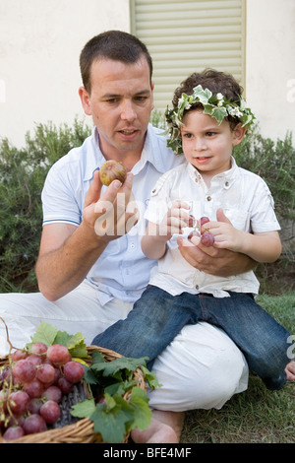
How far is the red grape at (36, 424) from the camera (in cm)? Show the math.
Edge pixels: (22, 425), (46, 425)
True size ≈ 3.0 cm
Size in pixels = 46 − 22 = 24 px
Focal length ≈ 720 px
Depth = focal length × true size ÷ size in pixels = 720 × 3.0 ÷ 24 = 90.0 cm
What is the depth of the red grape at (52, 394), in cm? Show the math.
Edge pixels: (42, 395), (62, 395)
True size ≈ 2.6 cm
Size in pixels = 62 − 42 = 20 px
Depth = focal length × true size ÷ size in pixels = 720 × 2.6 ÷ 20 = 93.6 cm
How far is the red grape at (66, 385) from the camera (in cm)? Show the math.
Edge pixels: (57, 380), (71, 391)
True size ≈ 2.3 cm
Size in pixels = √((71 − 57)² + (391 − 380)²) = 18 px
Depth = focal length × true size ÷ size in pixels = 720 × 2.3 ÷ 18 = 92.0 cm
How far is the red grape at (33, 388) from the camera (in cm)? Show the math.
Edge pixels: (26, 383), (39, 397)
True size ≈ 2.5 cm
Size in pixels = √((39 − 26)² + (397 − 383)²) = 19 px
Depth = focal length × true size ÷ size in pixels = 720 × 2.5 ÷ 19 = 94.7 cm
